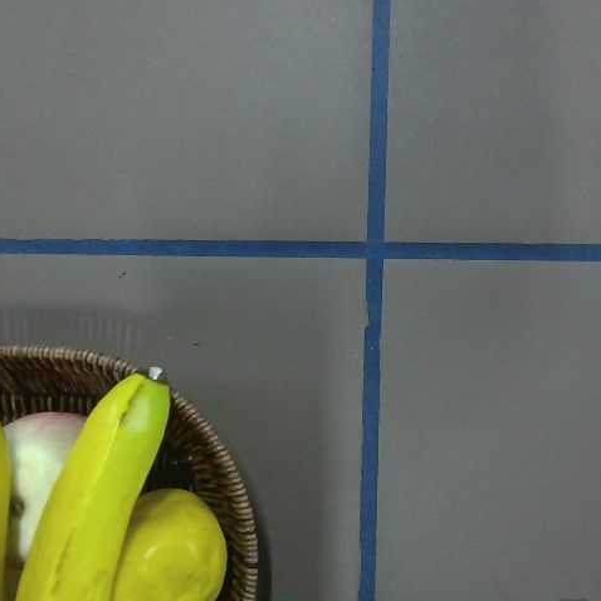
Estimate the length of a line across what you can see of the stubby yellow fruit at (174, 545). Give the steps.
Physical span ≈ 5.2 cm
Endpoints: (123, 545), (225, 545)
Span in the image = 225 - 123 = 102 px
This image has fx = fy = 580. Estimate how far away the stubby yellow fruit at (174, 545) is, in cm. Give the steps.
Depth = focal length × physical span / span in the image = 580 × 5.2 / 102 = 29.6 cm
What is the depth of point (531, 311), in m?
0.338
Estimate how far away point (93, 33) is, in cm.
36.8
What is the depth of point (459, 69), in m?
0.342
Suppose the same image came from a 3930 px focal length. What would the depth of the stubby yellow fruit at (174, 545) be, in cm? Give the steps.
Depth = focal length × physical span / span in the image = 3930 × 5.2 / 102 = 200.4 cm
